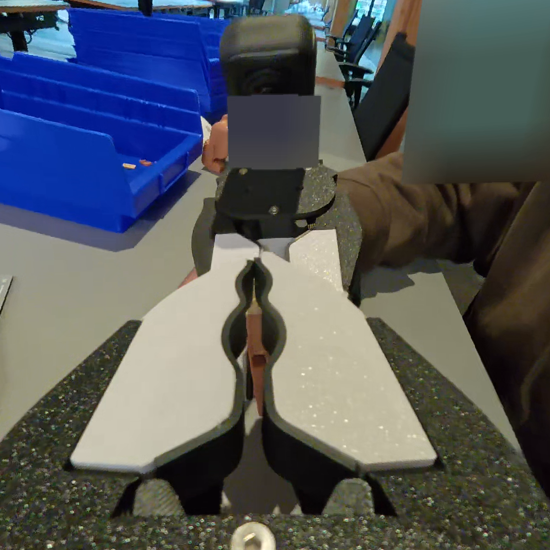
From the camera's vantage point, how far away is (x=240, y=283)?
4.43 inches

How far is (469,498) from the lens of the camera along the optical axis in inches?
2.34

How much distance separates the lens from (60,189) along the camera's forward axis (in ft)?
1.160

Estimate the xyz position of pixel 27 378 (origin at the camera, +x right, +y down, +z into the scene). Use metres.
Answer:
(-0.158, 0.066, 0.231)

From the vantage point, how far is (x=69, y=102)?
1.660ft

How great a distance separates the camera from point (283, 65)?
17.5 cm

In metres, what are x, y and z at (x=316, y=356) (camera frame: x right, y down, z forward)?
(0.008, 0.018, 0.084)

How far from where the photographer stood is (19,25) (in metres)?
2.300

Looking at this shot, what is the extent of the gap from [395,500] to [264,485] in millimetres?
173

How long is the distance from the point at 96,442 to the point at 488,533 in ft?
0.207

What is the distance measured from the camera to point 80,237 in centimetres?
36.0

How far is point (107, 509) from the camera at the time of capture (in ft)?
0.181

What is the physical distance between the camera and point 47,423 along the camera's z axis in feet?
0.221

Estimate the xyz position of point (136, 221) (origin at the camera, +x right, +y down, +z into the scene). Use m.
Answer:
(-0.153, -0.056, 0.405)
